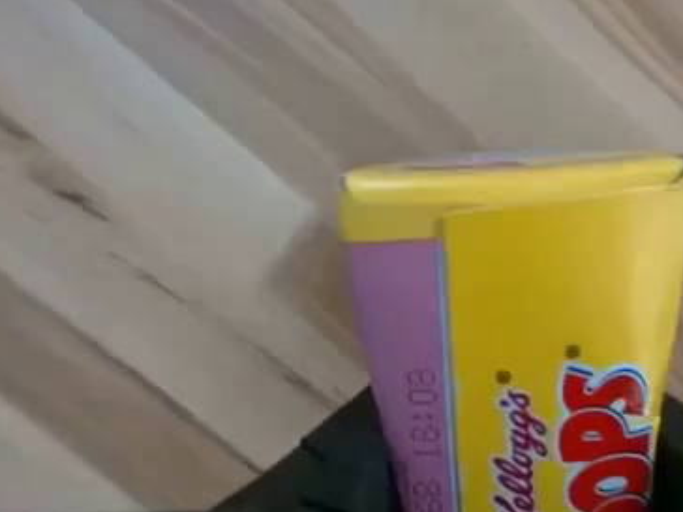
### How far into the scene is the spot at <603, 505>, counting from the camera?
6.8cm.

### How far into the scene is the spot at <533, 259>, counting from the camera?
6.5cm.

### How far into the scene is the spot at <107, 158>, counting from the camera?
23.0cm.

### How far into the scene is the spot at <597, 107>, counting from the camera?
18.4cm.

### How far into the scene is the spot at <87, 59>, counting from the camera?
22.6cm.

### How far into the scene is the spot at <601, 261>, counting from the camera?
6.4cm.

